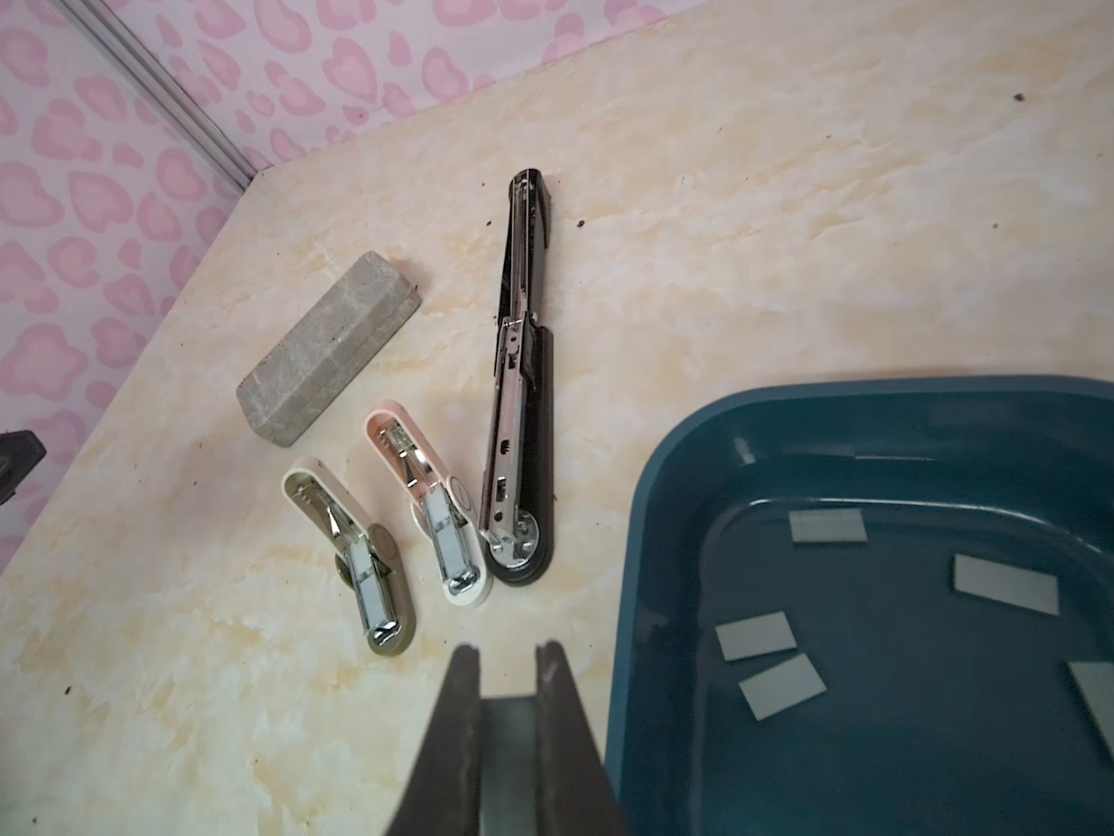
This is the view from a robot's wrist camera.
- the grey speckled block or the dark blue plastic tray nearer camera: The dark blue plastic tray.
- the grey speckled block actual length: 16 cm.
